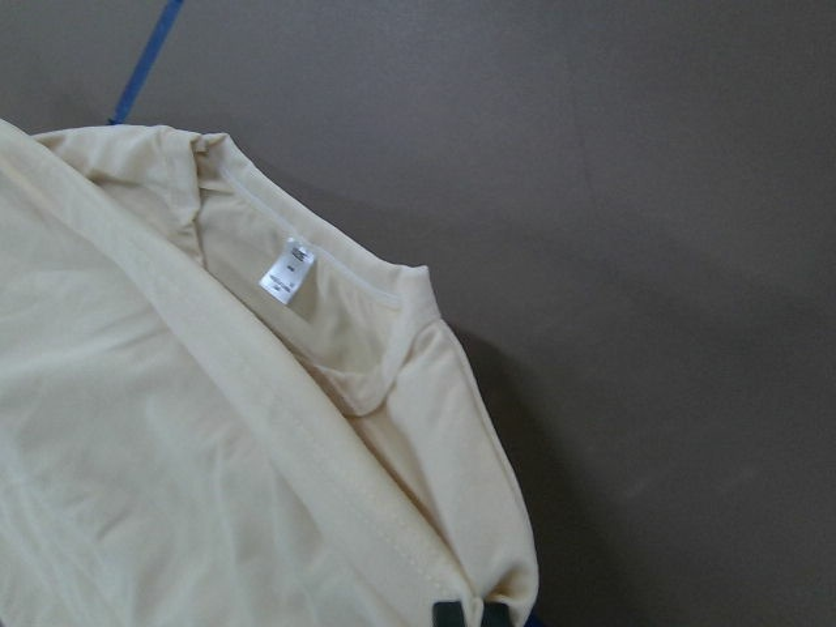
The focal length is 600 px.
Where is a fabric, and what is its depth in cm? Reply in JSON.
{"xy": [227, 456], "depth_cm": 25.3}
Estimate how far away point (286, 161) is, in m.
0.296
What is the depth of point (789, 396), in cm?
21.1
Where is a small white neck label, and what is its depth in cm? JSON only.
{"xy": [285, 274], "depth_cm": 24.6}
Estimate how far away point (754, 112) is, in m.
0.218
